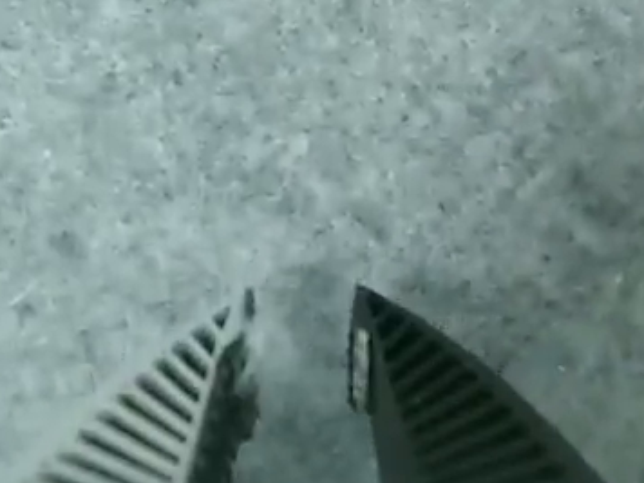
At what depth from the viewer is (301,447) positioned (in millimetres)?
143

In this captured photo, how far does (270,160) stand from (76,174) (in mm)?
33

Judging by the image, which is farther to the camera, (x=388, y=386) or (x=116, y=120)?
(x=116, y=120)

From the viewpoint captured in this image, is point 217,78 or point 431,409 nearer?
point 431,409

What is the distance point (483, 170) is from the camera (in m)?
0.150

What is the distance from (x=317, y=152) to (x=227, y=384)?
0.049 meters

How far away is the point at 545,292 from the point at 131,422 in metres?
0.082

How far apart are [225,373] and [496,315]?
0.058 metres

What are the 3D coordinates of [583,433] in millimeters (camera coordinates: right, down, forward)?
(47, 35, 151)

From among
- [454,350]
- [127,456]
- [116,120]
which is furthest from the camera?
[116,120]

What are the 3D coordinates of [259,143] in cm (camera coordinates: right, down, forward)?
(-1.1, -1.7, 14.4)

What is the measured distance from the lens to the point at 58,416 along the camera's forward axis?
13.7 cm

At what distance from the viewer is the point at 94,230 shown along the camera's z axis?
0.456 ft

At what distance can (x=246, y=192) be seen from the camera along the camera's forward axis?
0.469 feet

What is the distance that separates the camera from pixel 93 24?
0.140 m

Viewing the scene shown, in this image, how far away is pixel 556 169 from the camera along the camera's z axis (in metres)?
0.152

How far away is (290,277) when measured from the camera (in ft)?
0.471

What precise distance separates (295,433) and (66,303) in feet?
0.147

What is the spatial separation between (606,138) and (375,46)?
0.047 metres

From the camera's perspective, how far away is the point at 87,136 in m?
0.139

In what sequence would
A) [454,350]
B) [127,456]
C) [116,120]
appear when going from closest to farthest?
[127,456]
[454,350]
[116,120]

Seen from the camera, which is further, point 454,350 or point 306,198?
point 306,198

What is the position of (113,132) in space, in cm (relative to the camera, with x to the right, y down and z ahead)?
(-3.6, -1.9, 14.0)
